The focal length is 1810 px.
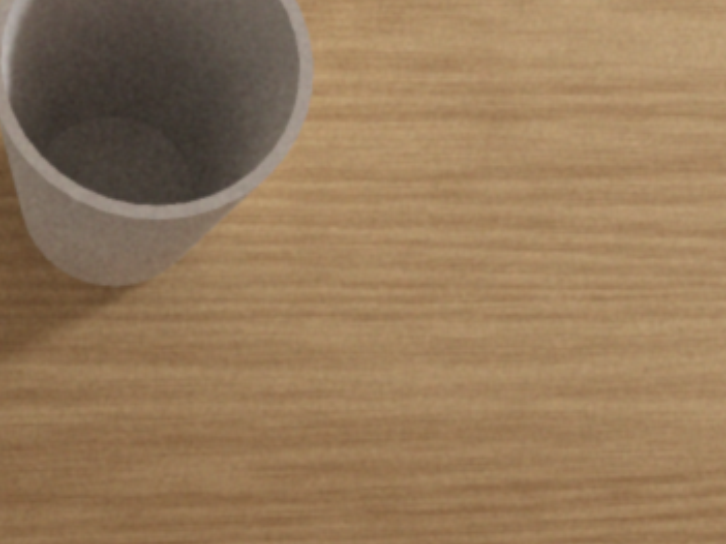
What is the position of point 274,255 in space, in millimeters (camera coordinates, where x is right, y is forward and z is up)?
(-24, 495, 5)

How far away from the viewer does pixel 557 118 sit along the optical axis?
1.717 feet

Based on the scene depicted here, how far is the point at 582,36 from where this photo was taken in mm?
531

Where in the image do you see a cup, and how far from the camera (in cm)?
(143, 87), 47.4 cm

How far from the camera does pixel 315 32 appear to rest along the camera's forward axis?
514 mm

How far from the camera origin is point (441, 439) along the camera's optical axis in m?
0.49

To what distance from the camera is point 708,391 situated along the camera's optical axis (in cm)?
51.3

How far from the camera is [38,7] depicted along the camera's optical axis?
0.41 m

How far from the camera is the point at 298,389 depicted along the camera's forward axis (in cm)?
48.8

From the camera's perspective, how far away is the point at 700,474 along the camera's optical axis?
506 mm

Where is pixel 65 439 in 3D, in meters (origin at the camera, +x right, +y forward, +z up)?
(-0.078, 0.471, -0.044)
